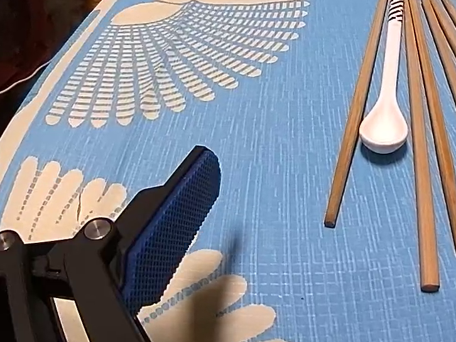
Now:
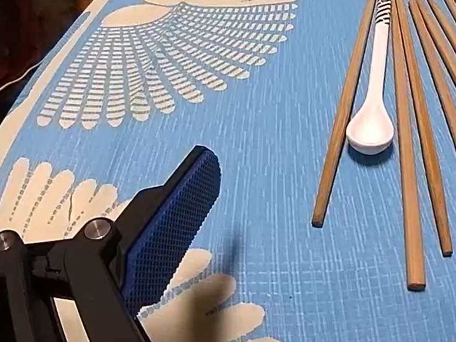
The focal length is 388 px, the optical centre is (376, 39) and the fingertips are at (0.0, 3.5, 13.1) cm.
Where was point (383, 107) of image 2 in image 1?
[396, 105]
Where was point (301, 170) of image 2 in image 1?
[313, 169]
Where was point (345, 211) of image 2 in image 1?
[358, 211]
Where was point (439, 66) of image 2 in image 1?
[453, 64]
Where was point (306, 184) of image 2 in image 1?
[318, 183]
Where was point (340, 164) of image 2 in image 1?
[353, 163]
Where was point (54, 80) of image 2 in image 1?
[63, 78]
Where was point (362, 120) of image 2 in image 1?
[375, 118]
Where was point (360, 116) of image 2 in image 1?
[373, 114]
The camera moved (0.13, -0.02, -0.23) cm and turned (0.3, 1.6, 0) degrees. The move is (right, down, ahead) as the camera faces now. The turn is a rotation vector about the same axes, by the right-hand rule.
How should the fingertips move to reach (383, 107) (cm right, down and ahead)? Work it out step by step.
Match in image 1: (396, 105)
Lens distortion: small
With the camera's turn undone = (396, 105) rotated by (-0.3, -1.6, 0) degrees = (385, 107)
Shift in x = 385 - 383 = 2 px, too small to triangulate
Depth by eye ~ 20.1 cm
Right of the camera = (x - centre x) * depth / focal length = (383 - 376) * 20.1 / 388 = 0.4 cm
Down from the camera = (y - centre y) * depth / focal length = (107 - 39) * 20.1 / 388 = 3.5 cm
From the fingertips = (right, down, depth) - fingertips = (0.4, 3.5, 20.1) - (0.0, 3.5, 13.1) = (0.4, 0.0, 7.0) cm
Would the fingertips close on that exact spot? no
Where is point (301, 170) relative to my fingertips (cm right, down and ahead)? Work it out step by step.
Match in image 1: (313, 169)
Lens distortion: small
With the camera's turn undone = (313, 169) rotated by (-0.3, -1.6, 0) degrees = (302, 172)
Shift in y = 172 - 170 = 2 px, too small to triangulate
Depth by eye ~ 16.6 cm
Right of the camera ~ -3.4 cm
Down from the camera ~ 5.9 cm
From the fingertips = (right, down, depth) - fingertips = (-3.4, 5.9, 16.6) - (0.0, 3.5, 13.1) = (-3.4, 2.4, 3.5) cm
Would the fingertips close on that exact spot? no
